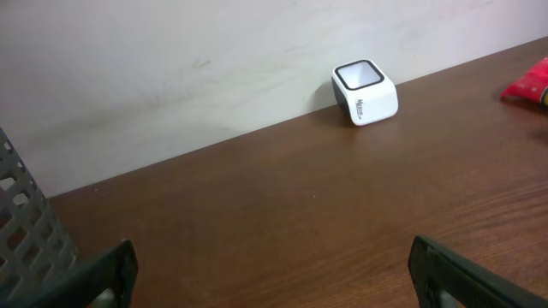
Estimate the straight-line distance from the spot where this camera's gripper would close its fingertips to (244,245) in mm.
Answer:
268

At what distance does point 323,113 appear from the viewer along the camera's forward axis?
0.626 meters

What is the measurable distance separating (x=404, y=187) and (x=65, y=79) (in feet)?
2.116

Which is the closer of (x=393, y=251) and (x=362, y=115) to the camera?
(x=393, y=251)

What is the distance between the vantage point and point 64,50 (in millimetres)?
524

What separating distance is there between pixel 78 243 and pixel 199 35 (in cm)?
42.3

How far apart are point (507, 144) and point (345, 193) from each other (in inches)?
9.20

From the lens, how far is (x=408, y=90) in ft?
2.001

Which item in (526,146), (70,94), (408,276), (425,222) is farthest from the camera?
(70,94)

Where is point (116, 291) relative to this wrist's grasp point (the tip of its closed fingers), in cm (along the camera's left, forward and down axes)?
(4.9, -0.9, 0.9)

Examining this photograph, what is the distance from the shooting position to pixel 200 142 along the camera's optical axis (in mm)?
646

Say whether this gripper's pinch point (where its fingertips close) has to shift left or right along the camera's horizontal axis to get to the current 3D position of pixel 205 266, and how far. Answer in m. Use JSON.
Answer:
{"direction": "left", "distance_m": 0.083}

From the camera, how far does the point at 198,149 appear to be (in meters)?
0.638

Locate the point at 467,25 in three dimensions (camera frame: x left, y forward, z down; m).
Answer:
(-0.412, 0.588, -0.278)

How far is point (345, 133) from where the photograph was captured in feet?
1.718

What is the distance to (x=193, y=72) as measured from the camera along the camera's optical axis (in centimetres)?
57.2

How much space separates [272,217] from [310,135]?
8.87 inches

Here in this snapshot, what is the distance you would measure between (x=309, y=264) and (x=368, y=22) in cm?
49.5

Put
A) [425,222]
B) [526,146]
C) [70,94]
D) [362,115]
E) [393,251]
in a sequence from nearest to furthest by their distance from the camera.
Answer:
[393,251] → [425,222] → [526,146] → [362,115] → [70,94]

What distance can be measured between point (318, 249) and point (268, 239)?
0.066 meters

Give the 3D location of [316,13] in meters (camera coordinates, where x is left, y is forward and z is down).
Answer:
(-0.081, 0.545, -0.280)

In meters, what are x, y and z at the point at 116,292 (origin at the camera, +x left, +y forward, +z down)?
(0.050, 0.087, 0.043)

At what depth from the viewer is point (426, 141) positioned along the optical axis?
432 mm

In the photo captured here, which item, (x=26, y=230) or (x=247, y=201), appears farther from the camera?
(x=247, y=201)

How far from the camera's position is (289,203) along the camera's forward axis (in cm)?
39.3

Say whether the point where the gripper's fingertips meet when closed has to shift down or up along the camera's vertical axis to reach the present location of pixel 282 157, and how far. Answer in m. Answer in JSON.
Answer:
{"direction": "up", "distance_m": 0.029}

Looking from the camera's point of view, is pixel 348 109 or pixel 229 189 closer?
pixel 229 189
